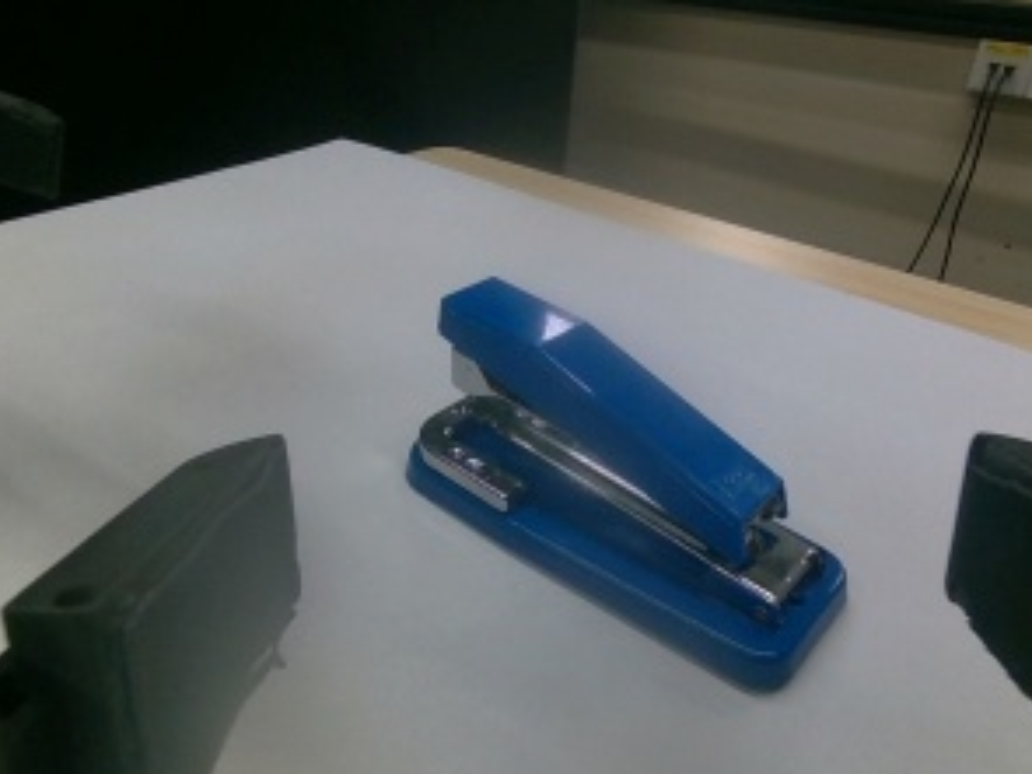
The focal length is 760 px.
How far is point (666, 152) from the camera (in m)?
1.538
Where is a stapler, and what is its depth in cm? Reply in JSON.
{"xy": [620, 464], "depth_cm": 19.9}
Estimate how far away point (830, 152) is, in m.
1.355
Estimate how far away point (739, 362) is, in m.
0.313
